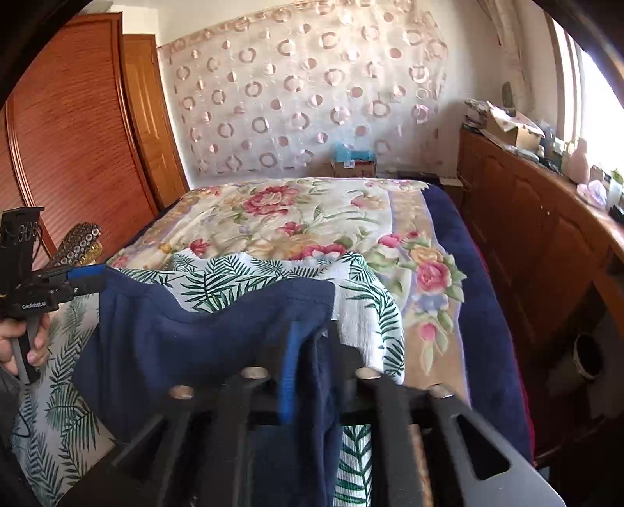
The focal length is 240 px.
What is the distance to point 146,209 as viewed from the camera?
1.194 m

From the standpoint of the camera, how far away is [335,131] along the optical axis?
168.4 cm

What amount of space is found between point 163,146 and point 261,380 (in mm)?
2449

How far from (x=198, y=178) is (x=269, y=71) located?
1.244m

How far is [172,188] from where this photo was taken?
1.992 m

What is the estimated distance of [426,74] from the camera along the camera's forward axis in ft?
3.938

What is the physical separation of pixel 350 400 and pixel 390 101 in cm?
194.1

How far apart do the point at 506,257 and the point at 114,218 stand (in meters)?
2.073

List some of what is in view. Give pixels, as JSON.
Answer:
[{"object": "floral quilt", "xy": [312, 218]}, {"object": "dark blue blanket", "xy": [480, 304]}, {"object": "wooden wardrobe", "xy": [78, 137]}]

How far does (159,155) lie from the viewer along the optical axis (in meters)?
1.748

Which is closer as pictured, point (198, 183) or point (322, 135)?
point (322, 135)

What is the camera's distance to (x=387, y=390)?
6.8 centimetres

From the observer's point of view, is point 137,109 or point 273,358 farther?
point 137,109

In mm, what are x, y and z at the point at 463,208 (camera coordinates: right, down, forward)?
(1119, -430, 1490)

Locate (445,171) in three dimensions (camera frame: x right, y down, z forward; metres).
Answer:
(1.108, -0.790, 1.660)

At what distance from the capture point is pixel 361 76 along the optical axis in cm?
134.5

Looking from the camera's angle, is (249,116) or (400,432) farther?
(249,116)

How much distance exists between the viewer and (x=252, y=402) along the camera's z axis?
0.219 feet
